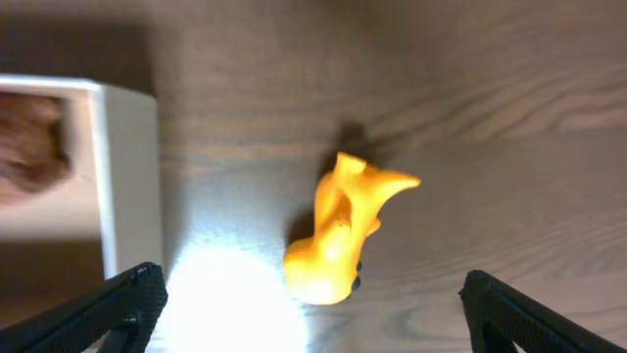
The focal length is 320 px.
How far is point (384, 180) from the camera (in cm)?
25.6
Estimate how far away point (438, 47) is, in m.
0.319
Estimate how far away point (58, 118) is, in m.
0.277
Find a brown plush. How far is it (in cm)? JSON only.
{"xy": [33, 162], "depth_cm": 24.3}
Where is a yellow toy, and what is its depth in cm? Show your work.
Position in the image: (358, 186)
Endpoints: (298, 296), (377, 169)
Size in pixels = sqrt((377 - 298)**2 + (296 - 169)**2) = 150 px
Physical size ~ 13.2 cm
Distance = focal length * physical size / size in pixels = 320 * 13.2 / 150 = 28.2 cm
